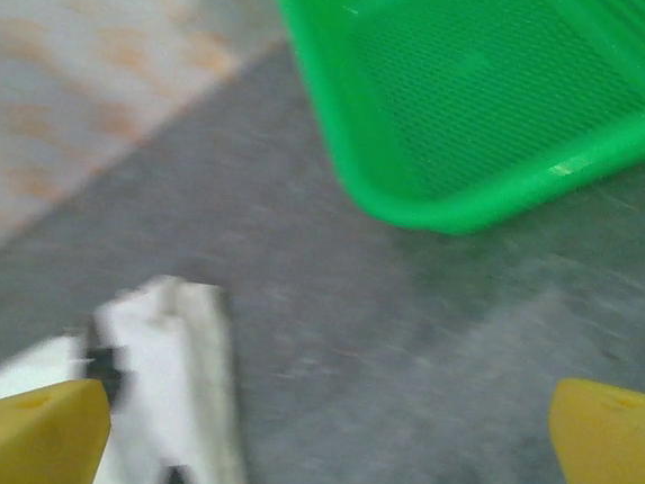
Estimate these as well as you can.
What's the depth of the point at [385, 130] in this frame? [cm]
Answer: about 39.2 cm
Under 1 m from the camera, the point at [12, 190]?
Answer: yes
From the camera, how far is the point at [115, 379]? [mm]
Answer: about 362 mm
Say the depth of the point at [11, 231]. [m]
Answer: about 0.585 m
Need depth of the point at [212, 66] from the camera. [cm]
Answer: about 53.6 cm
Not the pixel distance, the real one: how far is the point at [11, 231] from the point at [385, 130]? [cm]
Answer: about 51.6 cm
